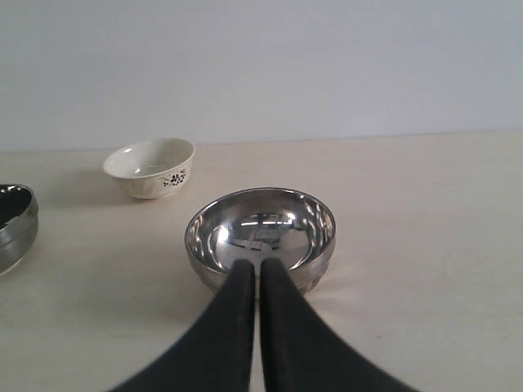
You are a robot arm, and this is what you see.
The white bowl at (149, 167) width in meters? ~0.111 meters
How far does the white bowl at (149, 167) sit from the fluted steel bowl at (260, 233) in meters? ~0.277 meters
Can you tell how far the fluted steel bowl at (260, 233) is from the camera in meters? ~0.404 meters
